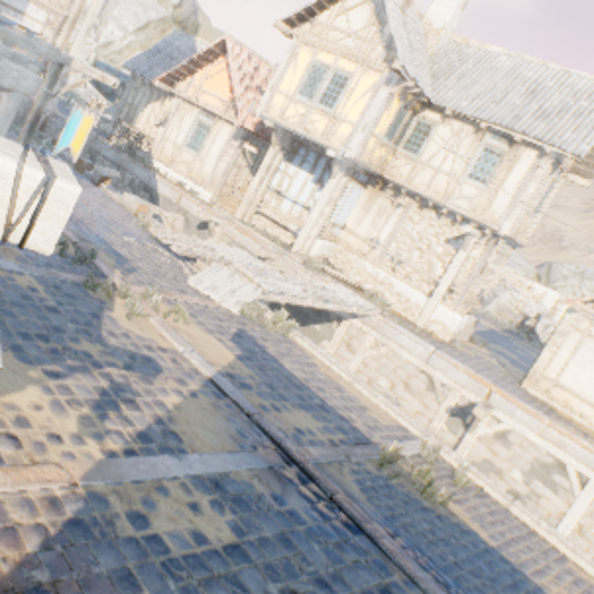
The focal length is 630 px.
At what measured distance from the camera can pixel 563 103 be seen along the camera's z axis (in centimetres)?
2217

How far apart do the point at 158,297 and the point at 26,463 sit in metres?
5.18

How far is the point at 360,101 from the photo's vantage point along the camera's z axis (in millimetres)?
20616

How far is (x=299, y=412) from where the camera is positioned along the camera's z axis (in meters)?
9.58

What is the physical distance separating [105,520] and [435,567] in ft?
13.4

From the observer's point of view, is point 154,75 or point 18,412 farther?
point 154,75

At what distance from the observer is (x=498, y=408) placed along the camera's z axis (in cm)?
1879

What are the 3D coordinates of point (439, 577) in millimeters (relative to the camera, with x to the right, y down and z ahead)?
(1391, 2881, 7557)

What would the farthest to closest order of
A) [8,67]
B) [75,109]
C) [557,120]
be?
[557,120] → [75,109] → [8,67]

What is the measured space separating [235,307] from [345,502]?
5.50 metres

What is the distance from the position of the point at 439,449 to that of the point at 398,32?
13.9 meters

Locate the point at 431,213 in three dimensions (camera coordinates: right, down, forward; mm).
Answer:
(4554, -3093, 23410)

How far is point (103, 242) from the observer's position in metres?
12.0

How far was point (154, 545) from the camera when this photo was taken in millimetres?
5174

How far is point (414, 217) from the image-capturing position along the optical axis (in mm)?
23664

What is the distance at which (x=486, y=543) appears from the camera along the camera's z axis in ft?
29.9

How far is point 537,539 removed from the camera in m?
10.3

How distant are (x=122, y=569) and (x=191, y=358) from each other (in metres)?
4.39

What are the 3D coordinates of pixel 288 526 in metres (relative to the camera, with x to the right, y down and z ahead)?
(-0.16, 2.19, 6.62)

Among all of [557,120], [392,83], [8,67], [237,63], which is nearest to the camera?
[8,67]

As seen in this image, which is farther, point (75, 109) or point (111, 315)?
point (111, 315)

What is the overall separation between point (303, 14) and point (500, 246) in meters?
10.3
